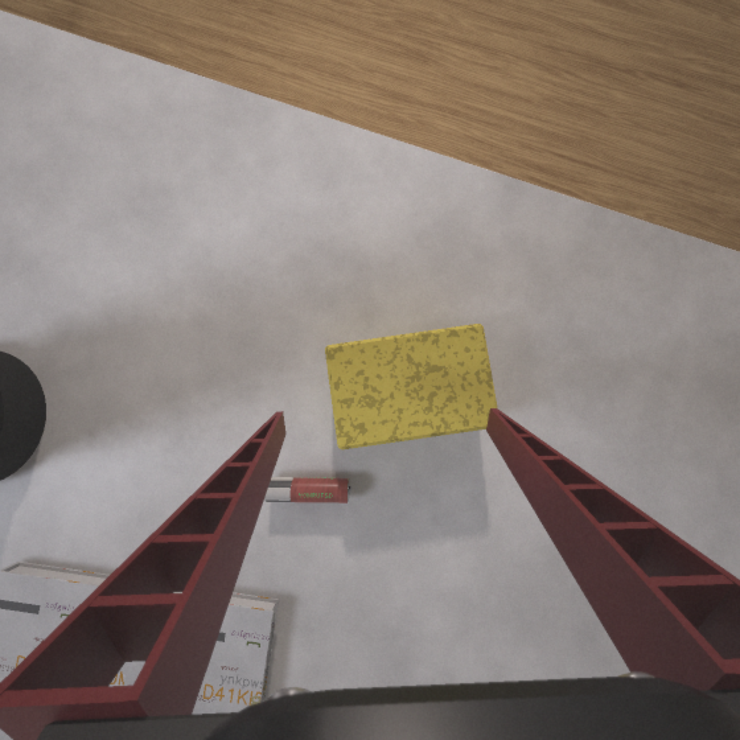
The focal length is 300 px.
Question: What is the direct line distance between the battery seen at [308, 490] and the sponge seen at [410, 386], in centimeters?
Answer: About 8.7 cm.

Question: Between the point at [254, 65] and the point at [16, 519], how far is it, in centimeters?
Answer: About 129.7 cm.

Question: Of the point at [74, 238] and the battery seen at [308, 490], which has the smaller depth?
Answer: The battery seen at [308, 490].

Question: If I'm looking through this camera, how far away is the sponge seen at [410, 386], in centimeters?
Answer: About 15.7 cm.

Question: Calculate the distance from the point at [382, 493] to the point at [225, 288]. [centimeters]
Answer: About 17.1 cm.

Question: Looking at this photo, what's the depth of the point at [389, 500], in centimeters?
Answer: About 18.8 cm.

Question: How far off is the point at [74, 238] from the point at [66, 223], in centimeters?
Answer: About 1.2 cm.

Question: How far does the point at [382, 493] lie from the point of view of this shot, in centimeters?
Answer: About 18.8 cm.

